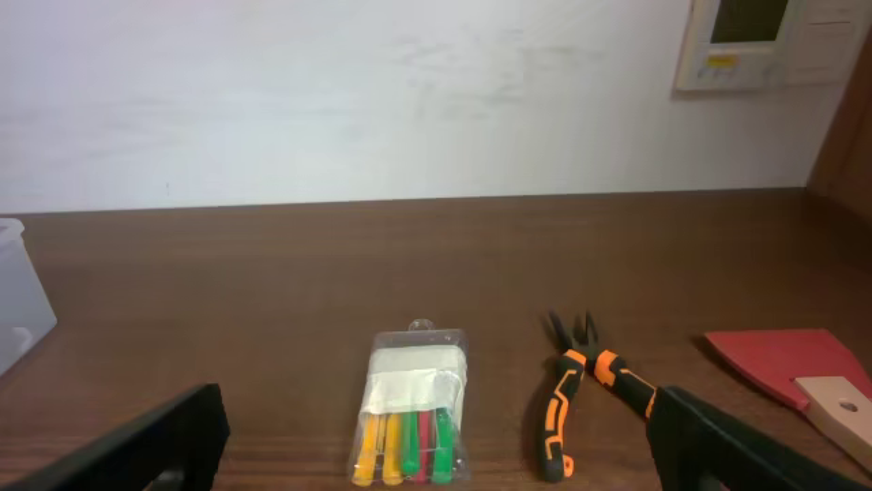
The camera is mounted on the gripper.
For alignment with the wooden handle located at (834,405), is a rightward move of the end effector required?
Yes.
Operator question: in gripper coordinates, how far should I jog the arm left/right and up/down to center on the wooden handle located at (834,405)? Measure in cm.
Right by 25.8 cm, down by 14.0 cm.
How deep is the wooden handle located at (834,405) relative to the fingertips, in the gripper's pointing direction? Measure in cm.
~14.4 cm.
